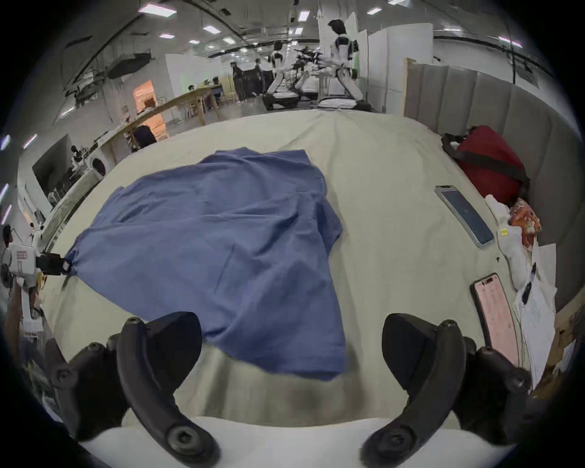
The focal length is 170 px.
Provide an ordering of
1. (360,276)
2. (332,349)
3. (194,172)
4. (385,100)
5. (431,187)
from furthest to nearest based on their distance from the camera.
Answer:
(385,100), (194,172), (431,187), (360,276), (332,349)

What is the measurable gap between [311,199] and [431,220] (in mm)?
181

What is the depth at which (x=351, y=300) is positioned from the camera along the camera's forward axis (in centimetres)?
14.5

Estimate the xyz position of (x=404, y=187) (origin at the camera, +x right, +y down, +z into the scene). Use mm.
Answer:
(192, -80, 249)

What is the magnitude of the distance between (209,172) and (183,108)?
23.112 ft

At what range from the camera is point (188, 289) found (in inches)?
6.28

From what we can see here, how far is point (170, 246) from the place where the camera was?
0.197 m

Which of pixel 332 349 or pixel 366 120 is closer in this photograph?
pixel 332 349

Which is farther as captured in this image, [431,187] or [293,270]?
[431,187]

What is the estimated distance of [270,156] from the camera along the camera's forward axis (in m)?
0.295

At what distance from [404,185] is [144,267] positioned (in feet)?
1.390

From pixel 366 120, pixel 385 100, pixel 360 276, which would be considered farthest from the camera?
pixel 385 100

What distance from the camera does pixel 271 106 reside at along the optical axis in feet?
9.237

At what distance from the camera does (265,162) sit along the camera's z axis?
0.965ft

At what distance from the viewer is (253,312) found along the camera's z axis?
13.1 centimetres

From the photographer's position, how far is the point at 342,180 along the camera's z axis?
0.266 m

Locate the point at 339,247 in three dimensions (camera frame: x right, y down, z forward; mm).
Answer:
(51, 15, 184)

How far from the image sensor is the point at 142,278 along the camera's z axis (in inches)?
6.57

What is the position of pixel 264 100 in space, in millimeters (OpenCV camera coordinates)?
(-555, -2669, 2742)

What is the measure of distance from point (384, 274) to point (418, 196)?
172mm

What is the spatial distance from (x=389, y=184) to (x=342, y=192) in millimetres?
94

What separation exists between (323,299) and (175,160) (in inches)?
22.84

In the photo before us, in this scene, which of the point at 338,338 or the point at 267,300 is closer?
the point at 338,338
